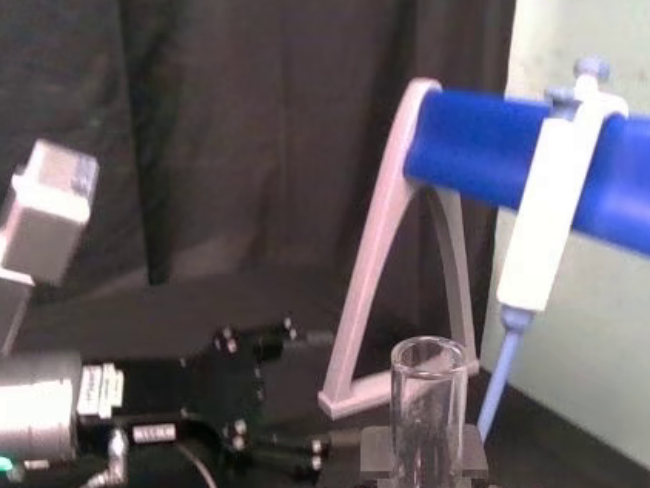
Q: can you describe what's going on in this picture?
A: a black robot gripper on a silver arm reaches in from the left, near a clear glass container at the bottom. on the right, a white and blue pipette hangs from a blue bar held up by a pale a-shaped stand. behind it all there's a dark curtain and a pale wall.
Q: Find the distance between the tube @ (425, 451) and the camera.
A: 5.4 in
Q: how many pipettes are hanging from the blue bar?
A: there's one pipette hanging there.
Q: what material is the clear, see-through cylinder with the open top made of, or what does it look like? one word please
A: glass
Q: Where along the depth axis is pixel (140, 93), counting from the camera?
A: 27.5 in
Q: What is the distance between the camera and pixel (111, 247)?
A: 29.3 in
